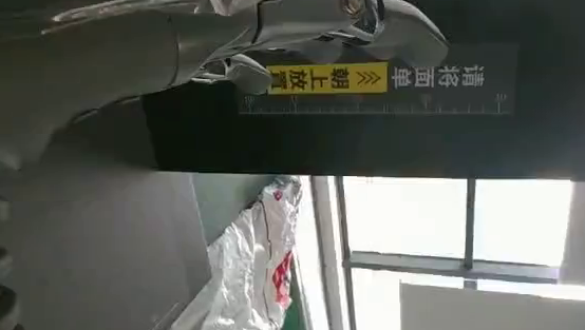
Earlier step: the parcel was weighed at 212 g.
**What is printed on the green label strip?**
The label strip is yellow, not green, and it has dark Chinese characters and arrow marks on it.

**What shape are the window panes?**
rectangular

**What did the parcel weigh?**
The parcel weighed 212 g.

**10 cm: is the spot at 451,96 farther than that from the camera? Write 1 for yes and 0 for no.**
1

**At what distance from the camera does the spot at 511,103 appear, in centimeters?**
26.9 cm.

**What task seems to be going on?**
handling or sorting parcels

